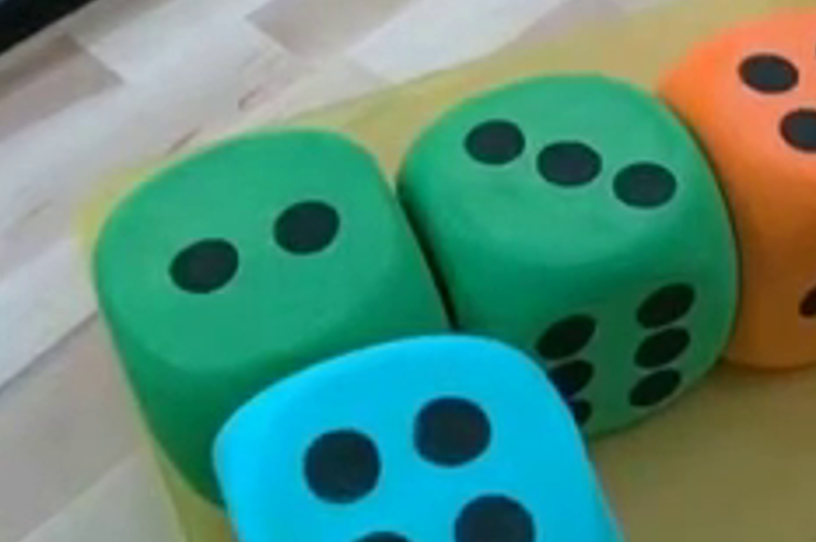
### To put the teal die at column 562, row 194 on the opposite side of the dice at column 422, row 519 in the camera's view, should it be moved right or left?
left

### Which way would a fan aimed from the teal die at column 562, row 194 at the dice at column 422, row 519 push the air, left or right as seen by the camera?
left

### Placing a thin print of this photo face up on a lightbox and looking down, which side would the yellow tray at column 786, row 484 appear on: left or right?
right

